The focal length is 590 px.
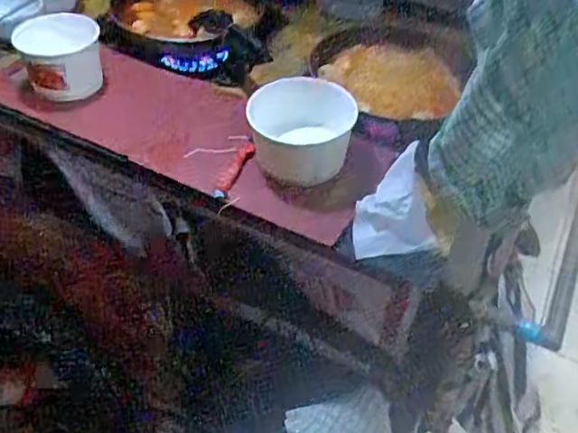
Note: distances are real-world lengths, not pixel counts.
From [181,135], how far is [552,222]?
0.627 metres

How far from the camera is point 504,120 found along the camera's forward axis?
0.377m

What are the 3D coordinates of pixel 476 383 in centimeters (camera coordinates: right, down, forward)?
(33.7, 30.1, 105.2)

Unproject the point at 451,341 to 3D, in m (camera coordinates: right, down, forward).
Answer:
(0.181, 0.140, 0.656)

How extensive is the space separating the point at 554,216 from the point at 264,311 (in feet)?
1.193

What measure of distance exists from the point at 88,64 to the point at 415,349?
22.00 inches

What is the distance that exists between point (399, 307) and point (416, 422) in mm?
198

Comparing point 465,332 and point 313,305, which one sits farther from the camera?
point 313,305

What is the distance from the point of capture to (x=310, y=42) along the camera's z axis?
35.83 inches

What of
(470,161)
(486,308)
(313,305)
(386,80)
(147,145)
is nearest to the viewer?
(470,161)

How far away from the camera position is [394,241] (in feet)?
2.031

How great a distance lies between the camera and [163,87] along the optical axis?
87.3 centimetres

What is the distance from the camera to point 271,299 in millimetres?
729

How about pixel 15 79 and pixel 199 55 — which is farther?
pixel 199 55

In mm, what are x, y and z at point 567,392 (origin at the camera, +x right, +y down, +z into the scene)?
(720, 456, 1514)

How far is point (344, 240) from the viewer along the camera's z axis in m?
0.642

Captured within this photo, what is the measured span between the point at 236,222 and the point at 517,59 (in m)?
0.401

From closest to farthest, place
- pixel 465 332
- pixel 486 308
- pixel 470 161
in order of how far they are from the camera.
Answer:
1. pixel 470 161
2. pixel 486 308
3. pixel 465 332

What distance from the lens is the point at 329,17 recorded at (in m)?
0.898

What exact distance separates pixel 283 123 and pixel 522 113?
1.274 ft

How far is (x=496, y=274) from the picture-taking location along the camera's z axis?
566 mm

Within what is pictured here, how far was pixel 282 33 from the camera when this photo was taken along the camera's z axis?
888 mm

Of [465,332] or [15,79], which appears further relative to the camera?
[15,79]
